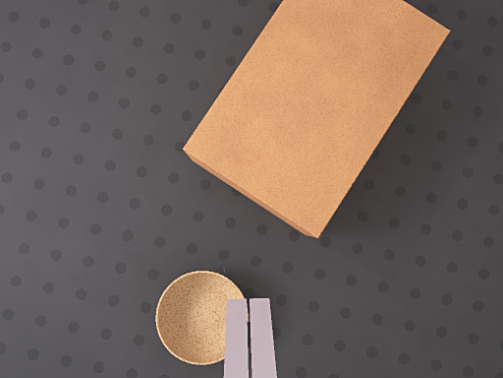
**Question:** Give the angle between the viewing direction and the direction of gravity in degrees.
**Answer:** about 4°

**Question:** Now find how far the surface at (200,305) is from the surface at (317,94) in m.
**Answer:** about 0.22 m

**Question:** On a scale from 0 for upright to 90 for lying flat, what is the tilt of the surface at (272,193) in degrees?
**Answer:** about 90°

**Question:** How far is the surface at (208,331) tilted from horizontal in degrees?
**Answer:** about 1°

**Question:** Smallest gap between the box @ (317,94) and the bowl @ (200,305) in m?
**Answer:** about 0.07 m

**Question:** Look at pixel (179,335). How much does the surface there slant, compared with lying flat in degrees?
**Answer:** about 46°

